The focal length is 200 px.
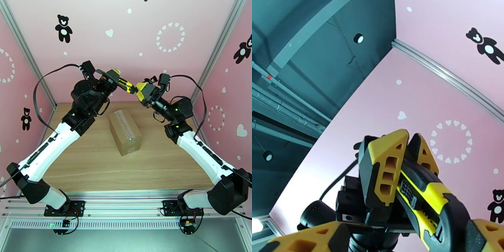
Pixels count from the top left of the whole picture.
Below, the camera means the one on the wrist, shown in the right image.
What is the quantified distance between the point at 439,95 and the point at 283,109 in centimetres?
246.1

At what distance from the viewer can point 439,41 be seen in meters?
0.690

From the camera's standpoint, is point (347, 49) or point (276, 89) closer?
point (276, 89)

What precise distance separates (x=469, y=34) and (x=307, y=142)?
3.475m

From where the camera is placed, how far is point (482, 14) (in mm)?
433

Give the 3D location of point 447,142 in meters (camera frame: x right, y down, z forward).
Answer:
(0.267, 0.062, 0.755)

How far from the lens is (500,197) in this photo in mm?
653

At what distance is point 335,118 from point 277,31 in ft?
7.078

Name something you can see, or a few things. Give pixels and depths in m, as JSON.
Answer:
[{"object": "knife", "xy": [430, 206], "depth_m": 0.119}]

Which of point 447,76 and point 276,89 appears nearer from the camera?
point 447,76

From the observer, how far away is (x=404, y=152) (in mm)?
172

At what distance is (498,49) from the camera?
0.490 meters

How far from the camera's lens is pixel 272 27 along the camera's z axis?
2.115 meters

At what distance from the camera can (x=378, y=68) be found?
35.33 inches

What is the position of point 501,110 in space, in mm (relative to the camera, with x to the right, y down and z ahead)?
(502, -66, 715)

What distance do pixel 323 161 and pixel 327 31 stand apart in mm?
2557

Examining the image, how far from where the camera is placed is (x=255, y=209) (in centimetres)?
319.7

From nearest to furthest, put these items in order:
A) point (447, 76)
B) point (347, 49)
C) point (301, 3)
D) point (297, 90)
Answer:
point (447, 76) < point (301, 3) < point (297, 90) < point (347, 49)
